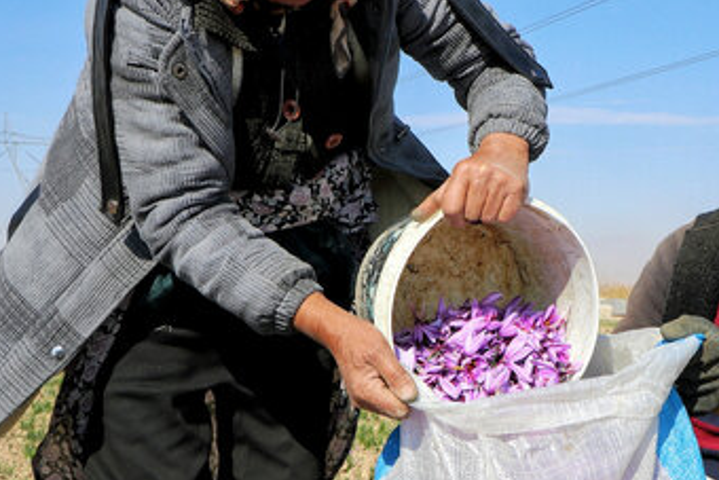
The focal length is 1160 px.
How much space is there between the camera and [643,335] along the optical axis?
263 cm

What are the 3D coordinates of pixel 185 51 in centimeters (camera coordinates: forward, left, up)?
(251, 37, 40)

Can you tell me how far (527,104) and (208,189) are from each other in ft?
2.50

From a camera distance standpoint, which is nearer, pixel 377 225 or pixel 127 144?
pixel 127 144

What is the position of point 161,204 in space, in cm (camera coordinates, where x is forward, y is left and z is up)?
(250, 41, 8)

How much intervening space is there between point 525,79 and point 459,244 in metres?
0.47

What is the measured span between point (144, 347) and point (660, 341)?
1.25 m

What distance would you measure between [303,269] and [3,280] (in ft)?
2.93

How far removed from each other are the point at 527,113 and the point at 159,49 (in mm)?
832

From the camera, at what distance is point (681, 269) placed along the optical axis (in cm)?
307

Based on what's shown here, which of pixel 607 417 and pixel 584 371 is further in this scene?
pixel 584 371

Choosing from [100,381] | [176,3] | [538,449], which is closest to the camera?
[538,449]

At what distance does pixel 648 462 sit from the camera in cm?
216

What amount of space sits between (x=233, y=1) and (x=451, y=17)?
618mm

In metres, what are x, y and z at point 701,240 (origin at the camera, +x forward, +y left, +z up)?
(3.07, -0.93, 0.00)

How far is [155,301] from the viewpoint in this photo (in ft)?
9.48

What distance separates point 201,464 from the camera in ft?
9.55

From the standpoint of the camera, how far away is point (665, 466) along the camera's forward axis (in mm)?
2229

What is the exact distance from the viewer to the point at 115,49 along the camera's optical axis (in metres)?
2.58

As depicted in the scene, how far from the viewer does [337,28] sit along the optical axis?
2684mm

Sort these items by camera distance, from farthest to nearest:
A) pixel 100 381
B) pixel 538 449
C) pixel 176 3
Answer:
pixel 100 381 → pixel 176 3 → pixel 538 449

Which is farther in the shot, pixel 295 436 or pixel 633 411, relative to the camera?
pixel 295 436

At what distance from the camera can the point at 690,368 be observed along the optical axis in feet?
7.66
